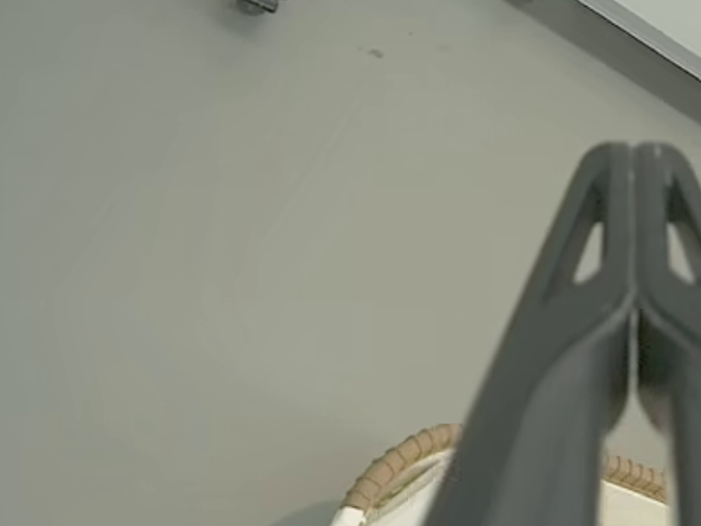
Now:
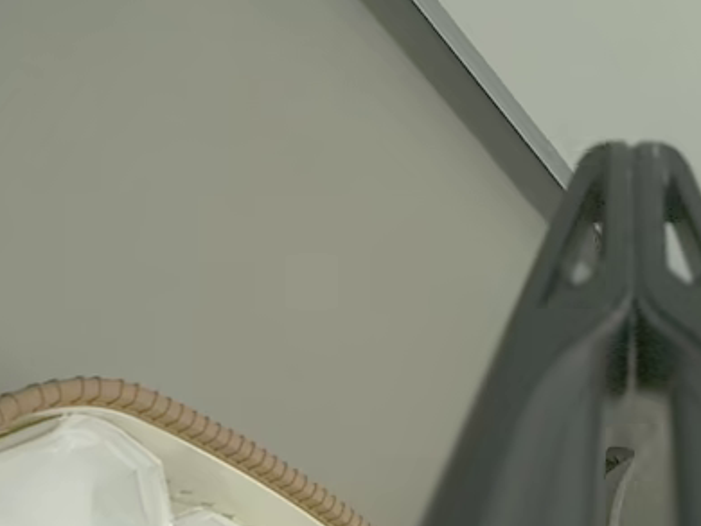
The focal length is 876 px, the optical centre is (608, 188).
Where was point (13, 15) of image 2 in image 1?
[301, 150]
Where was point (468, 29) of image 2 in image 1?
[679, 34]
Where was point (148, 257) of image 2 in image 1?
[465, 323]
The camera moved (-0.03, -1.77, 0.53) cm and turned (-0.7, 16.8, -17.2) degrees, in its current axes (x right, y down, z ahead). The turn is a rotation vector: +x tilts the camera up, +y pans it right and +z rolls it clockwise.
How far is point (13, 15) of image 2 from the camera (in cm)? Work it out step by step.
In image 1: (301, 150)
Lens distortion: too large to triangulate
Depth by eye ≈ 55.3 cm
